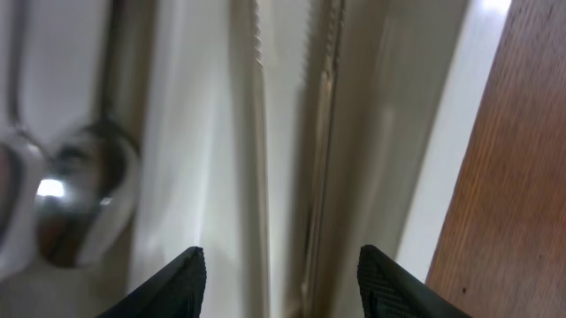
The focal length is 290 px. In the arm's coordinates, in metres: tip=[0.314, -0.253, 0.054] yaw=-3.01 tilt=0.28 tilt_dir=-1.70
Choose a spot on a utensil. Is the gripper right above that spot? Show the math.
Utensil: pixel (87, 190)
Spot straight below the gripper: (273, 201)
Gap right in the picture: about -0.087 m
Gap up in the picture: about 0.012 m
Picture right, in the arm's axes = (cos(yaw), sin(yaw)) = (cos(-3.01), sin(-3.01)) = (-0.991, -0.131)
Picture up, in the arm's axes = (-sin(yaw), cos(yaw)) = (0.131, -0.991)
Move = gap right * picture right + gap up * picture up = -0.087 * (-0.991, -0.131) + 0.012 * (0.131, -0.991) = (0.088, 0.000) m
Target = tip + move = (0.314, -0.253) + (0.088, 0.000) = (0.402, -0.253) m
Length of the move = sqrt(0.088^2 + 0.000^2) = 0.088 m
Lined up (within 0.02 m)? 0.088 >= 0.02, so no
